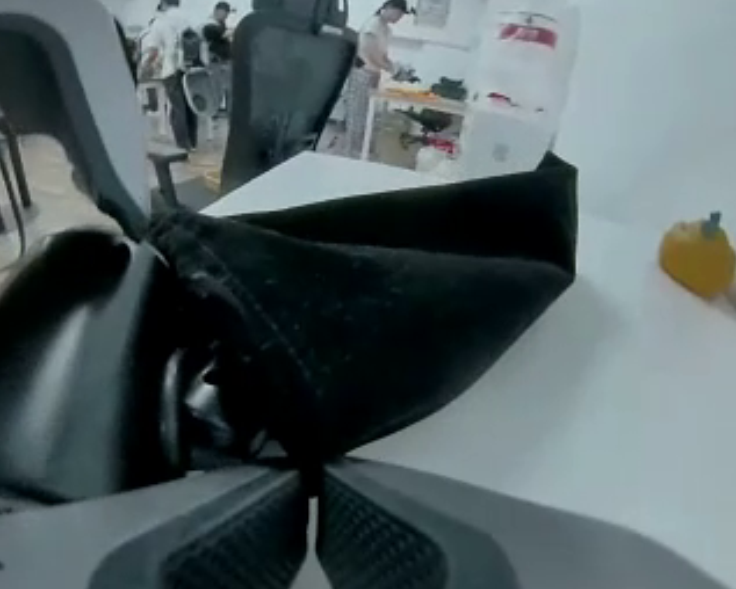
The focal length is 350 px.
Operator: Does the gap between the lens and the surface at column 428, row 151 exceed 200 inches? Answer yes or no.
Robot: no
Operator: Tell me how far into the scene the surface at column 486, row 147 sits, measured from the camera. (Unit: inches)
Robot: 45.7 inches
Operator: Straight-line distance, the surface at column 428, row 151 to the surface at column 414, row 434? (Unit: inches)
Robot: 94.7 inches
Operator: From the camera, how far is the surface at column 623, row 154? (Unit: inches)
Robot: 26.2 inches
